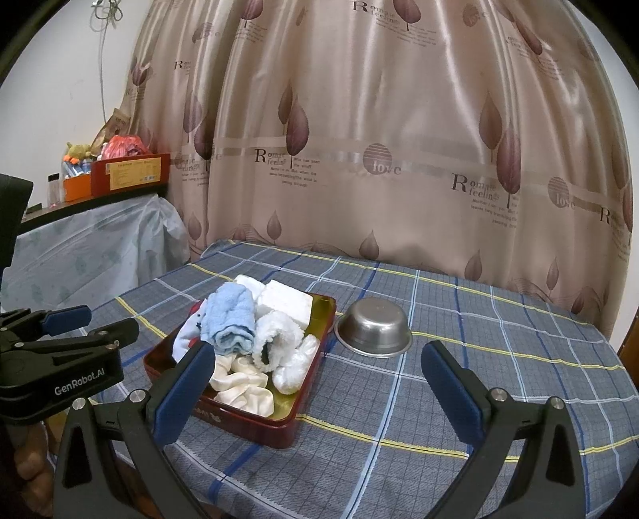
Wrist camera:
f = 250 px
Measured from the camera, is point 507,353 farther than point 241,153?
No.
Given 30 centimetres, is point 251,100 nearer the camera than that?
No.
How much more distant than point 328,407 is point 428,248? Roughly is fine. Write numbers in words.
Thirty-three centimetres.
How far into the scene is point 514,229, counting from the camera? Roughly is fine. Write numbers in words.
Forty-four centimetres.
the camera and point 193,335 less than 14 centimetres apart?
No.
